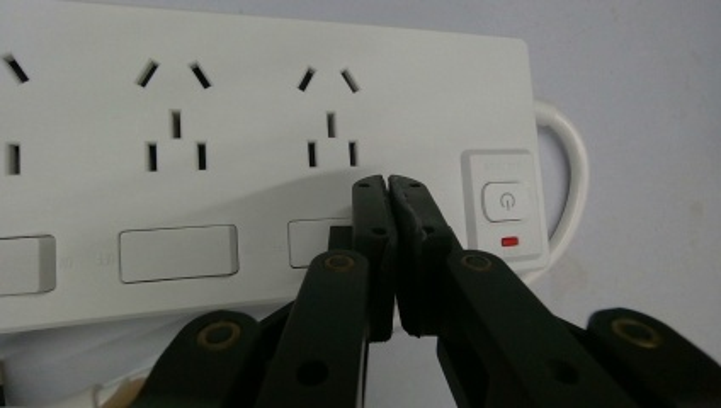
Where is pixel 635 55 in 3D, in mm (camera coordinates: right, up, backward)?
(137, 74, -182)

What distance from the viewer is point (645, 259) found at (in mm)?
174

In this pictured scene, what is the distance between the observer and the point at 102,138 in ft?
0.318

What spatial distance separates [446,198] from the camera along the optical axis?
0.122m

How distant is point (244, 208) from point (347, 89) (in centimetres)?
4.8

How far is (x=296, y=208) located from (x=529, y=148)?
0.086 metres

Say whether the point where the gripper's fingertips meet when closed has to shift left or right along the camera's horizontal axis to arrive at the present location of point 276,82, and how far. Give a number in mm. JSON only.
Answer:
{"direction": "left", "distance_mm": 35}

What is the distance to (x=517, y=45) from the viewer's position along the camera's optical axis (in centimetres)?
13.5

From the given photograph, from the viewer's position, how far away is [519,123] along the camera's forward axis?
0.132 meters

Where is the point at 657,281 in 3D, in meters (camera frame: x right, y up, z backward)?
(0.142, -0.037, -0.175)

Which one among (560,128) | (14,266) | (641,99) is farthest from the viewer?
(641,99)

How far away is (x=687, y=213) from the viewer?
0.603 feet

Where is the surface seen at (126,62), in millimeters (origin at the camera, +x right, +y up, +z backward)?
(-64, 39, -100)

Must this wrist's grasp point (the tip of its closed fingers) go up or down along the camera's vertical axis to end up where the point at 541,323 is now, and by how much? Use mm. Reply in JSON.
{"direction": "down", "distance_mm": 17}

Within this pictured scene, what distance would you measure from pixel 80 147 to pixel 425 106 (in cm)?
10.0

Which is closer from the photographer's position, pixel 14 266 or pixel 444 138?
pixel 14 266

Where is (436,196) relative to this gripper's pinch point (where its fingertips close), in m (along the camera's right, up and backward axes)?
(0.015, 0.005, -0.009)

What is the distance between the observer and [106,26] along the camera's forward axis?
9.9 centimetres

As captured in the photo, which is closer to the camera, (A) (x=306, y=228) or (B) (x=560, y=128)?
(A) (x=306, y=228)

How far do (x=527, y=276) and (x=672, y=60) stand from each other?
144 millimetres

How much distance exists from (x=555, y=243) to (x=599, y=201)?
3.6 cm

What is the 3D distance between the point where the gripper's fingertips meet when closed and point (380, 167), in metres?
0.015

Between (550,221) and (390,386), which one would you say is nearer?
(390,386)

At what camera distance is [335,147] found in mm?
113

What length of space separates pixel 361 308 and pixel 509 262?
8.3 centimetres

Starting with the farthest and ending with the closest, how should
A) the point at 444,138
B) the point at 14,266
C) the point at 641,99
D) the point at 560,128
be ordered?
the point at 641,99 > the point at 560,128 > the point at 444,138 > the point at 14,266

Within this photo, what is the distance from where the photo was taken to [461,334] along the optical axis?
0.228 ft
